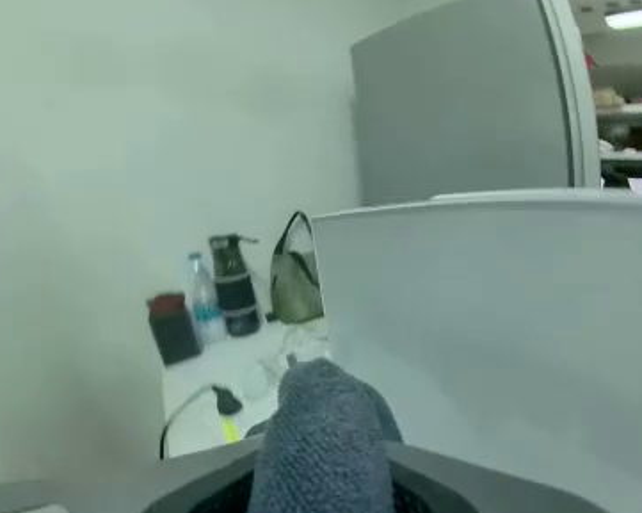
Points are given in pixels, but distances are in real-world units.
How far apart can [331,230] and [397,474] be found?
16.3 centimetres

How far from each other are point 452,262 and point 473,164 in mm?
531

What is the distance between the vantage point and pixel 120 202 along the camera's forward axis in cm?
55.2

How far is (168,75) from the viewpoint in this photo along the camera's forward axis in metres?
0.58

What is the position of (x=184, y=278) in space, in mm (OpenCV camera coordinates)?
(-340, 48, 628)

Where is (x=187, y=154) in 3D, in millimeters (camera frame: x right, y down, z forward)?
(-326, -261, 625)

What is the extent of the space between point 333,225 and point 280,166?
606 millimetres

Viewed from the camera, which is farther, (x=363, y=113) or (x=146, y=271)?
(x=363, y=113)

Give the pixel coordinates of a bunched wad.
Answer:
[322,497]

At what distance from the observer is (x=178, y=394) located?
0.40 m

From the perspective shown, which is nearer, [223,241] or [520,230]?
[520,230]

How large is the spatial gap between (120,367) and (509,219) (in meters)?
0.78

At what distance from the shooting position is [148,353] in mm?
579

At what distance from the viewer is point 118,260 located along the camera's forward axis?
552 mm

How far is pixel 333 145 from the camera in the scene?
82.5 cm

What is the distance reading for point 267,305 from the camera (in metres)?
0.74

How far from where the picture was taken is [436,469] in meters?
0.07

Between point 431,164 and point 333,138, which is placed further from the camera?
point 333,138
